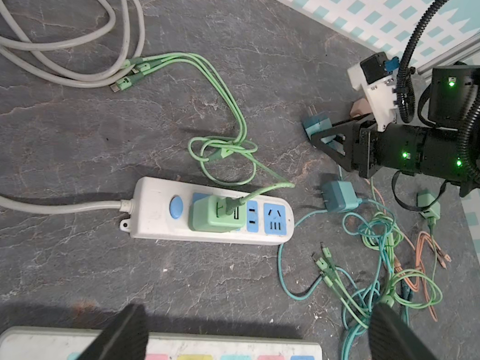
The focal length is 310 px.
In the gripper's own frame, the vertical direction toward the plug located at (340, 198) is down.
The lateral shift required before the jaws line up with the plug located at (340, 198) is 13.0 centimeters to the right.
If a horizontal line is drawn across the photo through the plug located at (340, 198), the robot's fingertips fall below it.
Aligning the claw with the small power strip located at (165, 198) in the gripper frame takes 8.5 centimeters to the left and 9.1 centimeters down.
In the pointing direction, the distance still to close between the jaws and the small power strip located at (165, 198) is 18.8 centimeters.
